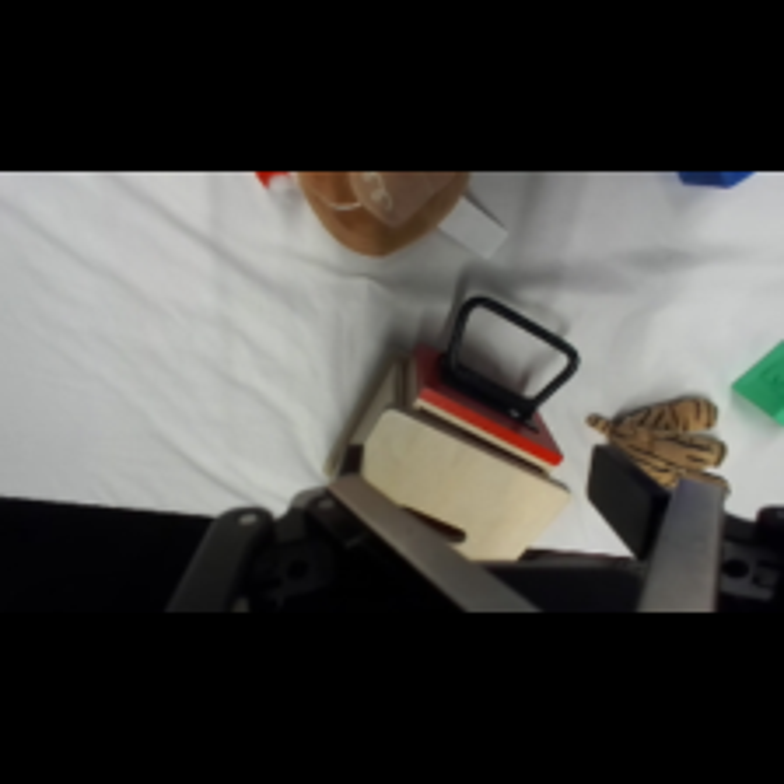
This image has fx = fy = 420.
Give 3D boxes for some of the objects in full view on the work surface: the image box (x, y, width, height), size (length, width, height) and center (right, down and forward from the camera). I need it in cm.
1. red object: [413, 346, 151, 123]; [12.1, 2.1, 9.6]; [7.3, 0.3, 34.4] cm

